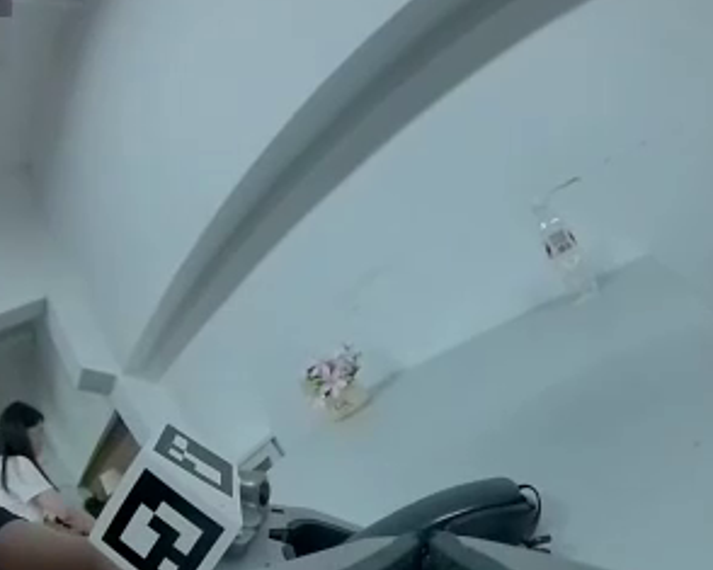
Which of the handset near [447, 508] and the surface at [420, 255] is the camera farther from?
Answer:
surface at [420, 255]
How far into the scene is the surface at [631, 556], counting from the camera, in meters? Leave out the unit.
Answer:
0.125
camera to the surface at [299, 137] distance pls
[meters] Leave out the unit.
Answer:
0.982
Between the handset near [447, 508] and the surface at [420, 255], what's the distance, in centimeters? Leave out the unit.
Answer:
78.9
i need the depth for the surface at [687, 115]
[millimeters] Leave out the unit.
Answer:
548
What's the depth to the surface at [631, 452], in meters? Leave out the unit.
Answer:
0.198
